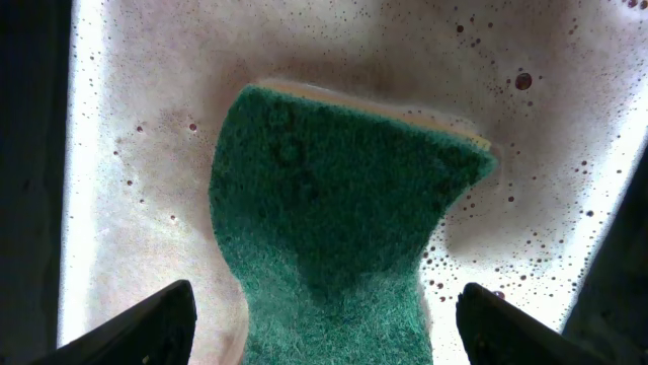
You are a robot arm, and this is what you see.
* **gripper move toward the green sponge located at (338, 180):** Right 0.2 inches, up 1.4 inches, forward 0.2 inches.
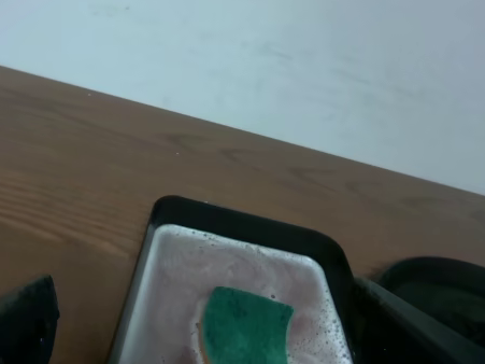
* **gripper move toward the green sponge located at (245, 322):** Right 1.2 inches, down 5.2 inches, forward 4.0 inches.
